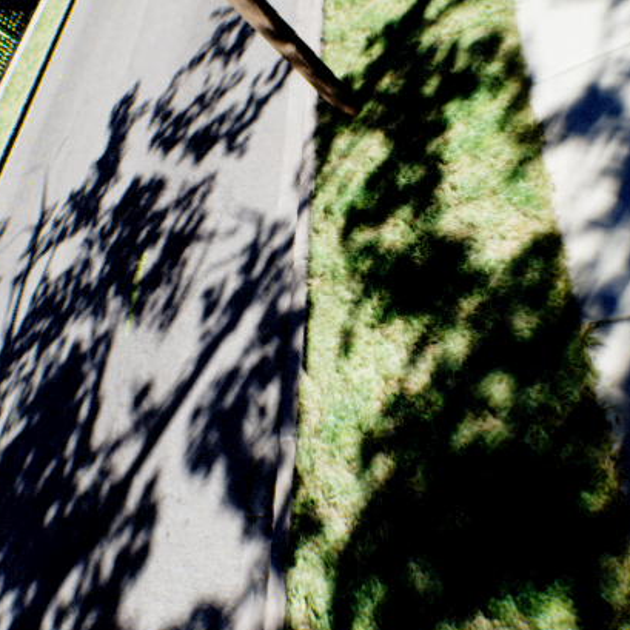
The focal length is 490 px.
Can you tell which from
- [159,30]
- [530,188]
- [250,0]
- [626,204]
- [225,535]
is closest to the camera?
[626,204]

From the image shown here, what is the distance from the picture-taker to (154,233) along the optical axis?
5.97 m

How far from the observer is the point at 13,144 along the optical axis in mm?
11351

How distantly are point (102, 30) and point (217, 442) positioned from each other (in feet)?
33.6

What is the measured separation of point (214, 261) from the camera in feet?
16.5

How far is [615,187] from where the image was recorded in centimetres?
257

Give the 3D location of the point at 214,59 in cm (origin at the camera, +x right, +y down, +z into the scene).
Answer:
(-137, -356, 658)

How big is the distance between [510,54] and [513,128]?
68cm

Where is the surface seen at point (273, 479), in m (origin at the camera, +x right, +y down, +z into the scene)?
(-0.27, 1.12, 3.73)

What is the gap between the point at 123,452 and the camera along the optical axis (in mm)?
4943

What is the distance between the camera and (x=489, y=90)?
3.32 meters

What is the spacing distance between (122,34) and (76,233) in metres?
4.80

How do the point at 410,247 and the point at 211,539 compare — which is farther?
the point at 211,539

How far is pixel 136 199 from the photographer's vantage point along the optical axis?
21.6 feet

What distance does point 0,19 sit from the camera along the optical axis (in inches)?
596

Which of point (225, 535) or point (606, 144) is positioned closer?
point (606, 144)

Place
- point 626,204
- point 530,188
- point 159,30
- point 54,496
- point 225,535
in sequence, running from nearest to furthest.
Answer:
1. point 626,204
2. point 530,188
3. point 225,535
4. point 54,496
5. point 159,30

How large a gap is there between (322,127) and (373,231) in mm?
1424

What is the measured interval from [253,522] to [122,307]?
3139 mm

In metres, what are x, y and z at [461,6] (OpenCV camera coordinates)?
(1.23, -2.61, 3.74)

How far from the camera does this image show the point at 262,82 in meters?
5.60

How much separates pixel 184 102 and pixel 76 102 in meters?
4.27

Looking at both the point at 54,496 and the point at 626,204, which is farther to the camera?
the point at 54,496
